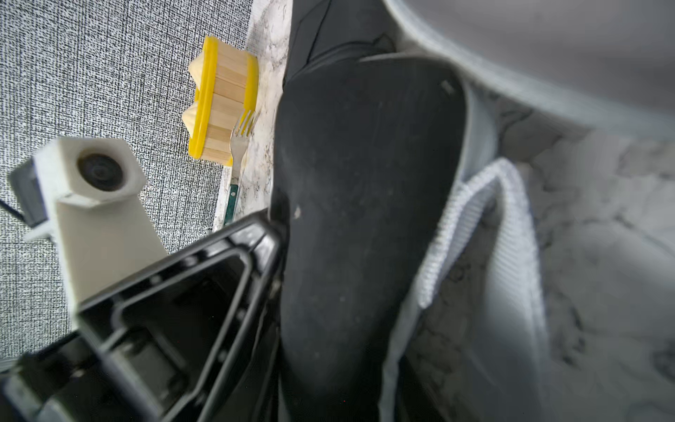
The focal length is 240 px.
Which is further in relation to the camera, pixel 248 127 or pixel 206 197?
pixel 206 197

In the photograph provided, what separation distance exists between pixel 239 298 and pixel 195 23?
522 millimetres

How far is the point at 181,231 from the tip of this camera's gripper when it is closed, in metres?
0.547

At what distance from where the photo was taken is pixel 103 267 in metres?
0.109

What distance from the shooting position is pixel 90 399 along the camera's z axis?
0.082m

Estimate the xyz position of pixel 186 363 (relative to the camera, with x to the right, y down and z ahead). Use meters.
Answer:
(-0.053, 0.055, 0.088)

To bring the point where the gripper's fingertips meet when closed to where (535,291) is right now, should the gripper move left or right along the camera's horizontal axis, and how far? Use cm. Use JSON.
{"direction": "right", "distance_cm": 5.0}

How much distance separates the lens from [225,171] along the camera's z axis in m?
0.456

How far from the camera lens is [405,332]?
0.215ft

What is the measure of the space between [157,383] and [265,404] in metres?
0.048

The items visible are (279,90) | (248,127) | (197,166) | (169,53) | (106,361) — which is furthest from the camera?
(197,166)

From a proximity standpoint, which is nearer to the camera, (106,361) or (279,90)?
(106,361)

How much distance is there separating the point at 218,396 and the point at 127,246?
10.0 centimetres

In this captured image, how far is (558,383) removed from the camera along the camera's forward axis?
5.7cm

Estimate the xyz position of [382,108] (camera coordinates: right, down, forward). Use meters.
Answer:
(0.014, -0.023, 0.061)

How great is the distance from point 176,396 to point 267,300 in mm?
49

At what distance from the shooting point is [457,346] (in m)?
0.076

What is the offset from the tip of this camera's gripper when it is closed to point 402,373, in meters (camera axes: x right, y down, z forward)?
(0.021, -0.005, -0.026)

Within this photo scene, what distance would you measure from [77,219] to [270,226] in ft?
0.318

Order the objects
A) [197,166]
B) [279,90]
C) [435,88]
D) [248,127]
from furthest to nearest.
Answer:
[197,166] → [248,127] → [279,90] → [435,88]

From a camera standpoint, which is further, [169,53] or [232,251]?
[169,53]

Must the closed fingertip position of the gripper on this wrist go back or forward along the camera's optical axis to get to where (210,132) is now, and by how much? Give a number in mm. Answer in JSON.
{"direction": "forward", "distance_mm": 230}

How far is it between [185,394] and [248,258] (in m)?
0.051

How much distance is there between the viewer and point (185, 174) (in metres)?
0.503

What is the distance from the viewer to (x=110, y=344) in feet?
0.269

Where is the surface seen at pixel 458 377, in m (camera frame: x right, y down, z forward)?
(0.041, 0.051, 0.075)

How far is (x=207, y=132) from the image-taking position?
325mm
